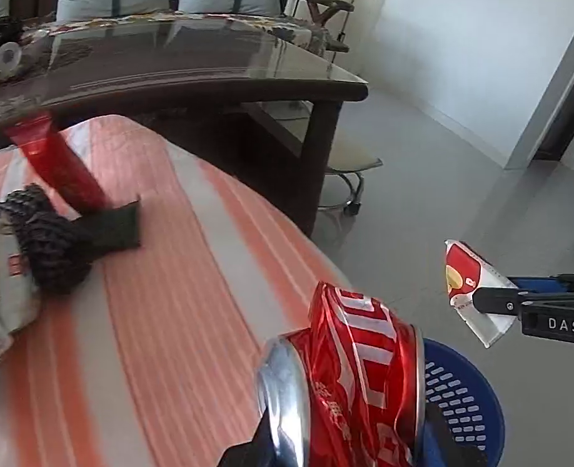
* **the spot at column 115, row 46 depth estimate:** 70.4 cm
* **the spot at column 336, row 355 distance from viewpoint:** 10.1 cm
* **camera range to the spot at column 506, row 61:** 182.5 cm
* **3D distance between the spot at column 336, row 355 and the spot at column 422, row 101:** 263.7 cm
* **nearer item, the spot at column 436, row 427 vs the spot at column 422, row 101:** The spot at column 436, row 427
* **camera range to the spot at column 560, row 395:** 79.2 cm
